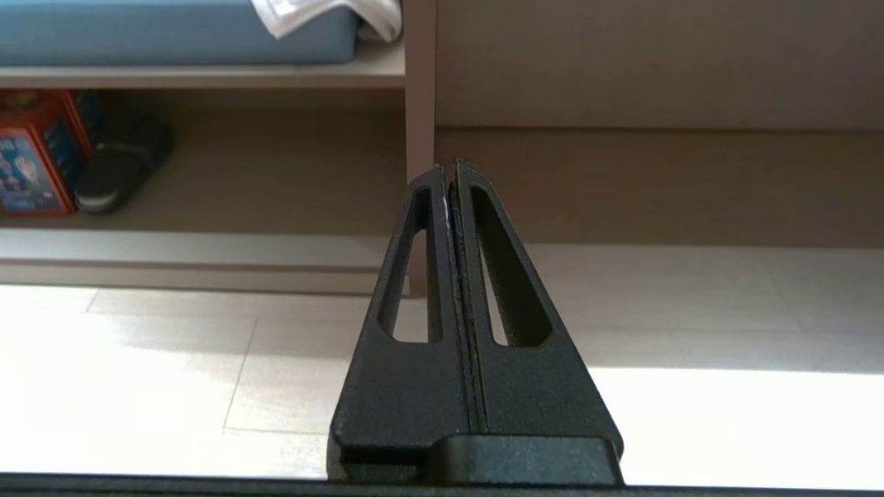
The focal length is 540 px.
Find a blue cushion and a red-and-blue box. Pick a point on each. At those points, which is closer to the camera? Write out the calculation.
Blue cushion: pixel (132, 0), depth ≈ 65.2 cm
Red-and-blue box: pixel (19, 140), depth ≈ 90.1 cm
Comparison: 65.2 < 90.1
Answer: blue cushion
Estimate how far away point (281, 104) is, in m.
1.252
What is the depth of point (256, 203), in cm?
101.3
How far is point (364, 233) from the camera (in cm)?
94.4
